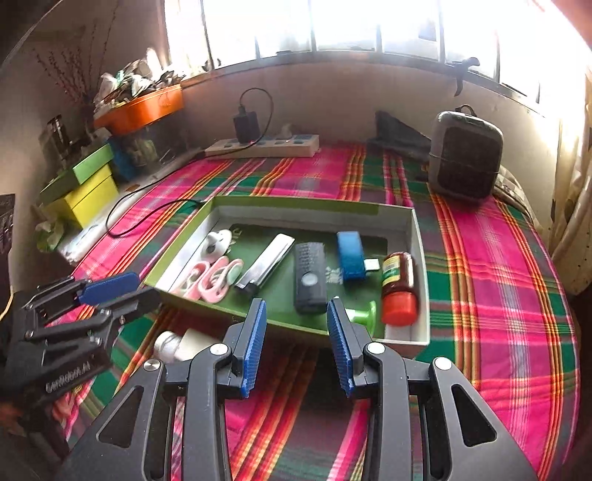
**Question:** Work out how far the point at column 359, row 349 is from the point at column 281, row 207. (Unit: millimeters) Digits only.
**Answer:** 209

**Question:** Depth reading at the point at column 460, row 351 (millimeters)? Digits only.
**Answer:** 140

**Question:** If you measured straight from the point at column 437, row 240 to the point at column 313, row 56 with a ruler, what would you get (millimeters)? Digits only.
**Answer:** 445

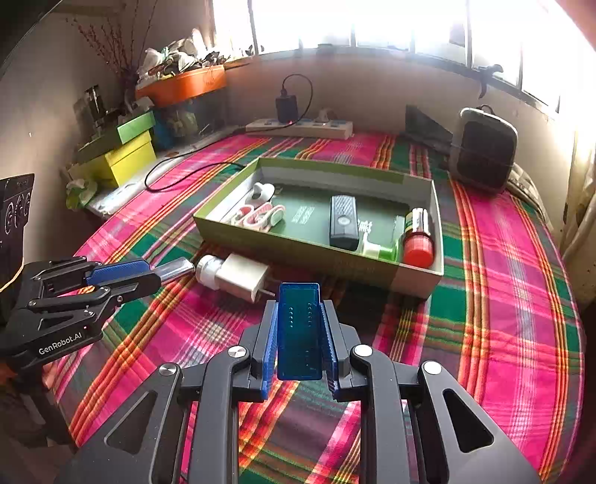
**Question:** Work out how far the point at column 221, row 176 is from the point at column 415, row 201. (Unit: millimeters) Digits only.
**Answer:** 304

**Question:** Depth reading at the point at column 174, row 374 (millimeters)? Digits only.
**Answer:** 62

**Question:** If you measured straight from the point at column 374, row 253 to the point at column 174, row 374 with a ruler, what would you get (millimeters)? Digits only.
**Answer:** 164

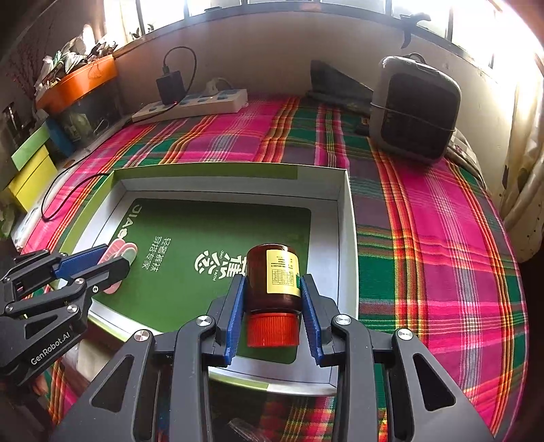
**Question:** Work out how far the point at column 283, row 383 is from the point at column 393, row 109. (Unit: millimeters) Digits only.
**Answer:** 283

**Question:** Depth reading at the point at column 283, row 383 (millimeters)? Digits only.
**Answer:** 97

**Question:** If you measured straight from the point at column 421, row 128 to the point at column 352, row 305 with a ruler, what would you get (millimeters)? Digits only.
**Answer:** 233

